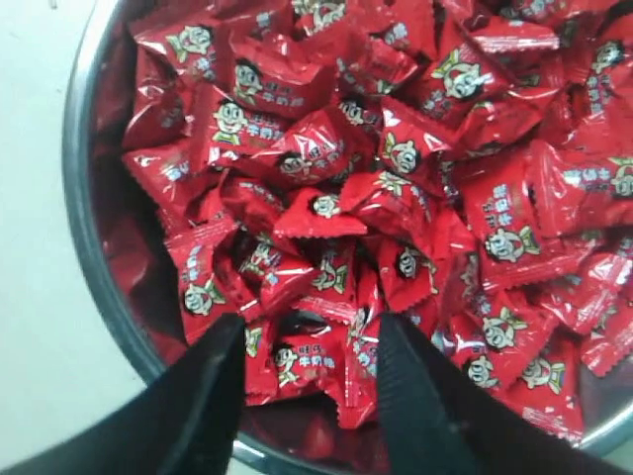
In the image from the wrist camera, what shift lines the gripper up on the bowl at [293, 435]? A rough figure will do.
Answer: left 1 centimeter, then down 6 centimeters
Would a 1.6 centimeters advance of the TCP along its approach vector fall short of the bowl at [293, 435]?
Answer: yes
